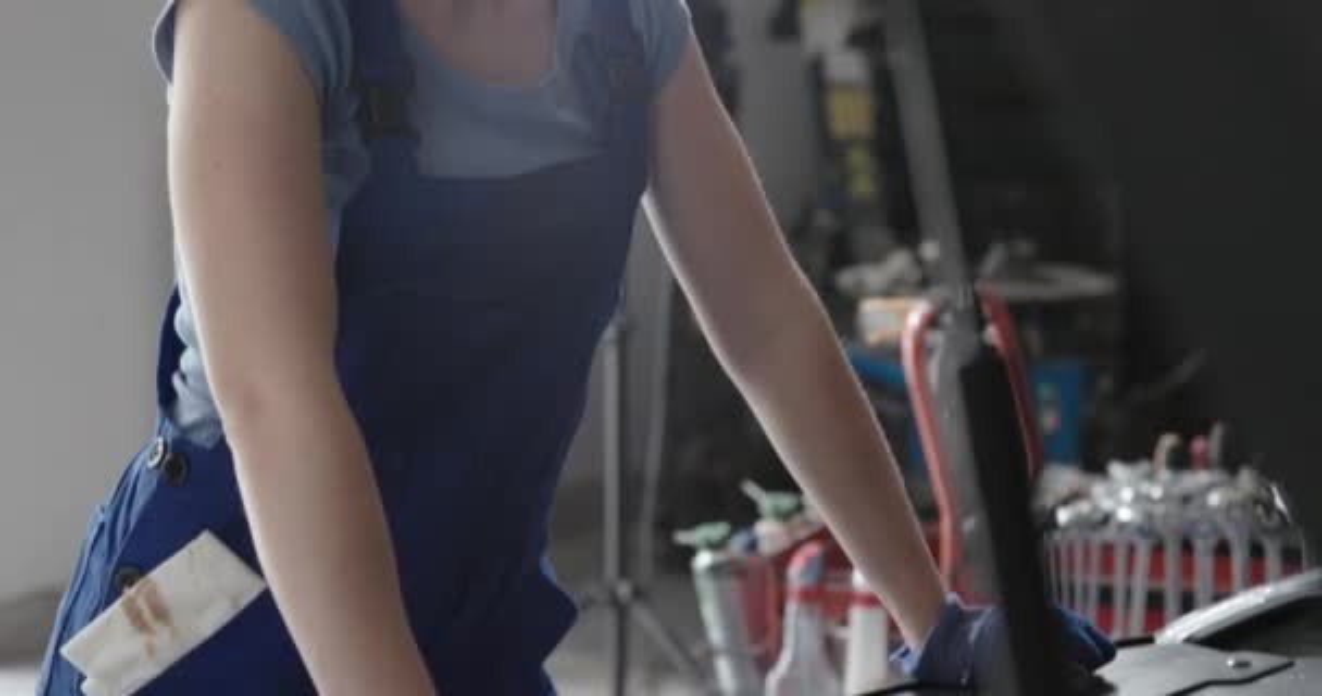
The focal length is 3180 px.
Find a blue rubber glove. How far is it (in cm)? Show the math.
Position in the image: (981, 642)
Edges: (892, 655), (1105, 638)
Apparent size = √((1105 - 892)² + (655 - 638)²) = 214 px
Real size ≈ 19.0 cm
Depth = focal length · real size / apparent size = 3180 · 19.0 / 214 = 282.3 cm
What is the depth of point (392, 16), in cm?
279.5
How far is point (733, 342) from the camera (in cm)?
305.6
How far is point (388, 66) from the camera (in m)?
2.78
